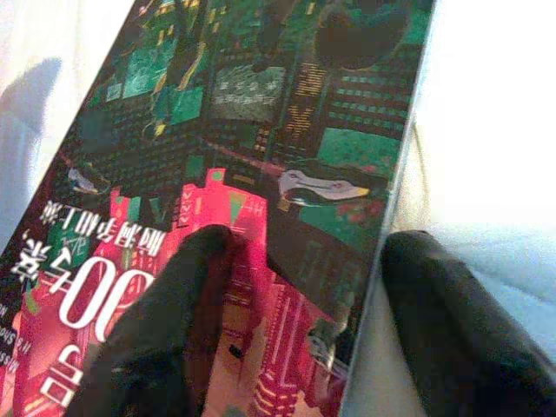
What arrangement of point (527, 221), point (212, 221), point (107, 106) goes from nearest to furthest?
point (527, 221) < point (212, 221) < point (107, 106)

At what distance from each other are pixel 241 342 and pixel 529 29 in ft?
0.371

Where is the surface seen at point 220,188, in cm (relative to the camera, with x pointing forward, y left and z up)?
(11.6, 2.0, 0.7)

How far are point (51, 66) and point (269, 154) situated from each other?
5.62 inches

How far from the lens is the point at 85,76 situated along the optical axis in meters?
0.168

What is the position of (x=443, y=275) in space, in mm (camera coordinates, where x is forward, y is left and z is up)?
(72, -33, -13)

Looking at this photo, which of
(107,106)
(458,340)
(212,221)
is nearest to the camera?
(458,340)

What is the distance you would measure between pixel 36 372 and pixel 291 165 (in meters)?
0.104

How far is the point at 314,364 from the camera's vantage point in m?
0.086

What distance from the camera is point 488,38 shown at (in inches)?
3.76

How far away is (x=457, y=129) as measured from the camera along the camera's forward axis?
9.3cm

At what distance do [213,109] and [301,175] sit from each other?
0.048m

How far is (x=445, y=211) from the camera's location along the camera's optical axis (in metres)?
0.090

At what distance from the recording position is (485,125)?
9.2 cm

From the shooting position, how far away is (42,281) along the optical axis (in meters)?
0.124

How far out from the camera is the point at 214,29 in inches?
5.60

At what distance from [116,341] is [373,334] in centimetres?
6.0

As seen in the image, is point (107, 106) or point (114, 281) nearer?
point (114, 281)

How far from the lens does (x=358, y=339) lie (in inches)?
3.33

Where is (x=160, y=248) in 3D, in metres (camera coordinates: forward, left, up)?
(0.118, 0.040, -0.013)

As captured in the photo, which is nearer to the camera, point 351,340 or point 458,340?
point 458,340

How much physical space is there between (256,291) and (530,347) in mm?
62

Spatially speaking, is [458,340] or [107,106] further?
[107,106]
